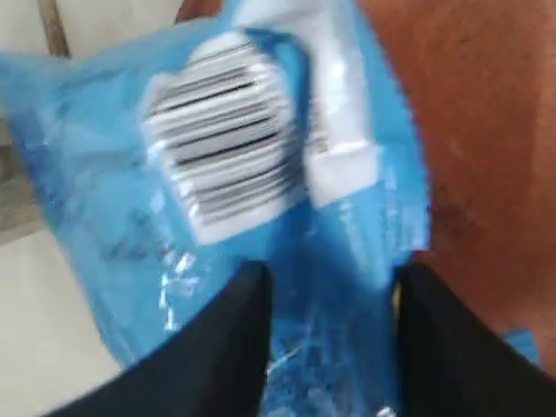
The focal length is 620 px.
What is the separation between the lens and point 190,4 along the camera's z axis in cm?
16.7

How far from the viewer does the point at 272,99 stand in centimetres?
10.4

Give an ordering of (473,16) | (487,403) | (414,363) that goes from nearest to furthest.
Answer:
1. (487,403)
2. (414,363)
3. (473,16)

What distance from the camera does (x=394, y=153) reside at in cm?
10.3

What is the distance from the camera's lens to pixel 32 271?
26.1 centimetres

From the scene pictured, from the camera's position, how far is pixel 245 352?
95 mm

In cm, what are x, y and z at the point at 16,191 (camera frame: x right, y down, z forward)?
(-8.4, -0.6, 20.7)

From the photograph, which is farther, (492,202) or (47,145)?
(492,202)

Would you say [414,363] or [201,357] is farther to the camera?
[414,363]

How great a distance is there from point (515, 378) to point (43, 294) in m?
0.221

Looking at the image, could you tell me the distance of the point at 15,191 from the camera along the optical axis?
20.7 centimetres

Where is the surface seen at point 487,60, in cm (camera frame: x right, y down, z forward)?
(5.0, -3.5, 14.3)

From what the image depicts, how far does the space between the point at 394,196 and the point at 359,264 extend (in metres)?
0.013

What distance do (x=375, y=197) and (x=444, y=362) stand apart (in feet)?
0.095

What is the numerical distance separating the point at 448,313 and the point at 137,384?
0.155ft

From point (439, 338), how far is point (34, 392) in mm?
237

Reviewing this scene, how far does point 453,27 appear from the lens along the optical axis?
145 millimetres

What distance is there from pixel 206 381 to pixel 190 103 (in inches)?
1.89

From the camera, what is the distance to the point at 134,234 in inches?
4.50

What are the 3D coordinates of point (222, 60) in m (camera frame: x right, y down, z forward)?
(-0.009, -0.025, 0.104)

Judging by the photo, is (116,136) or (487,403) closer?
(487,403)

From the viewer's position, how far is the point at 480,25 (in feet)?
0.465

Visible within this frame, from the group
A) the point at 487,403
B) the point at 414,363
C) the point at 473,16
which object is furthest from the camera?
the point at 473,16
